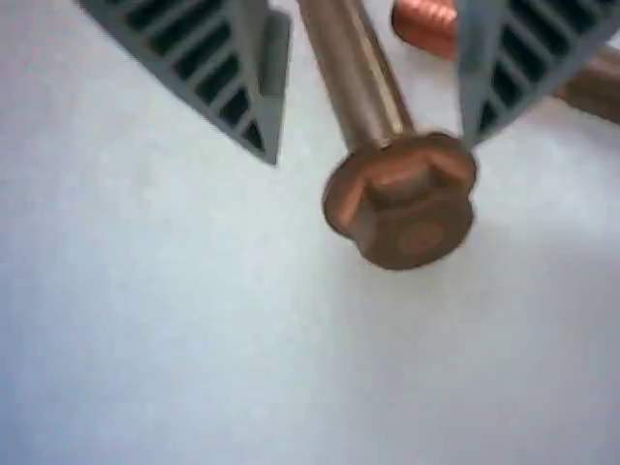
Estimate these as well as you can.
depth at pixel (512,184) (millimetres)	132
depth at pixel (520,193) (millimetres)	133
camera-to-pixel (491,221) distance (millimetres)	139
